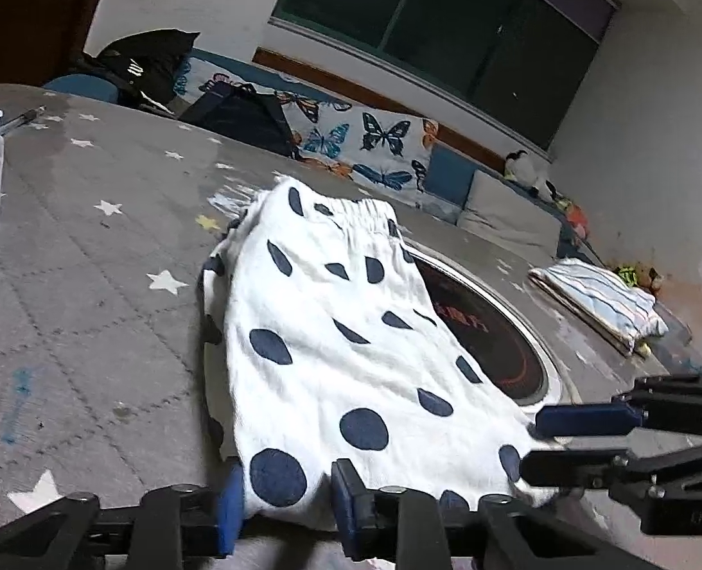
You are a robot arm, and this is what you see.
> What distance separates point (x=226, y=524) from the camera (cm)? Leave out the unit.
9.0
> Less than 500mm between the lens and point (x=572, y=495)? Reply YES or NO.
YES
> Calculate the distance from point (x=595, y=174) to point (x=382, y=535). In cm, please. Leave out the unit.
311.7
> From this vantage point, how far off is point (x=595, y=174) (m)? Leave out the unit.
2.685
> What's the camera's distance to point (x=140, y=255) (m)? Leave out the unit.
0.271
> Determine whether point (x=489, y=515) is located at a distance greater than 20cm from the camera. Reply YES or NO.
NO
